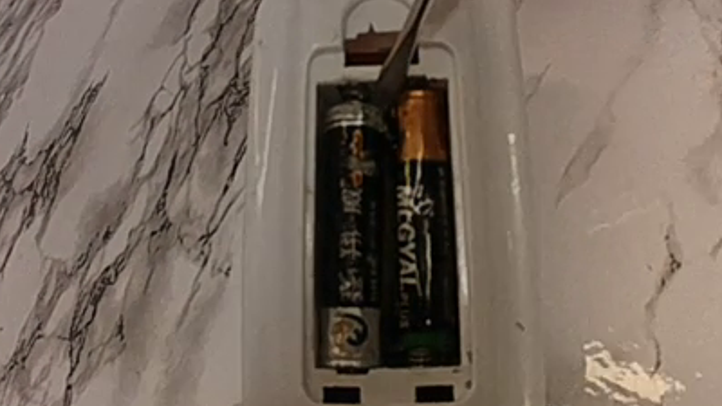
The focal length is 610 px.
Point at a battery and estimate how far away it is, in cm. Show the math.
Position in the image: (426, 323)
Edge pixels: (423, 87), (423, 365)
Size in pixels = 365 − 87 = 278 px
Actual size ≈ 4.1 cm
Depth = focal length × actual size ÷ size in pixels = 610 × 4.1 ÷ 278 = 9.0 cm
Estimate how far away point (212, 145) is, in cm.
18.2
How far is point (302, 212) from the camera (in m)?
0.087
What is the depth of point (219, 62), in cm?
20.1
